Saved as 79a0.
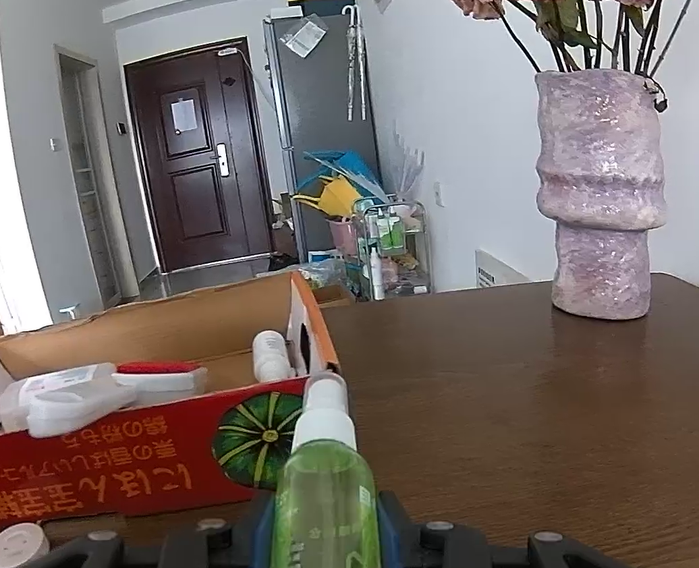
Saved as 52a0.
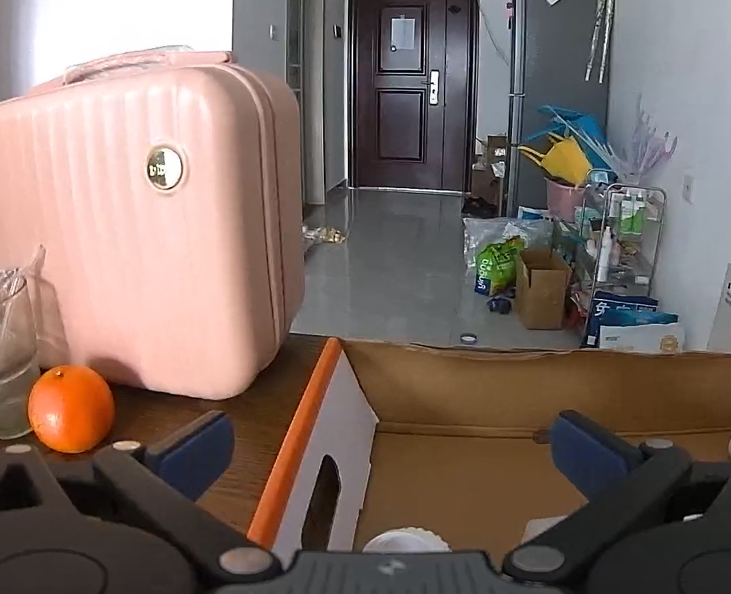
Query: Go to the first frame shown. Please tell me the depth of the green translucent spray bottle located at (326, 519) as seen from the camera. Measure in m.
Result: 0.11m
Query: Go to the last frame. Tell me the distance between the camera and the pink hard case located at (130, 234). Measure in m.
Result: 0.30m
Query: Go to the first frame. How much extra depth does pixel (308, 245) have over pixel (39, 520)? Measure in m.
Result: 2.88m
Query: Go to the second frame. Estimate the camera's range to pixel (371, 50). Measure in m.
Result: 4.19m
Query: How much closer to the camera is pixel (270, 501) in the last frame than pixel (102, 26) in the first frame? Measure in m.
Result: 3.57m
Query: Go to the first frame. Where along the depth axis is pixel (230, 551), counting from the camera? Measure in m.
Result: 0.09m
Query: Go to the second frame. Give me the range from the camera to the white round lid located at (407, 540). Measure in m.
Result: 0.19m
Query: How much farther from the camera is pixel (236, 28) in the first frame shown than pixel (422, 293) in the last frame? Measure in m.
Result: 1.70m
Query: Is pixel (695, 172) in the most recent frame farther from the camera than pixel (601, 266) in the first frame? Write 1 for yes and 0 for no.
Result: 1
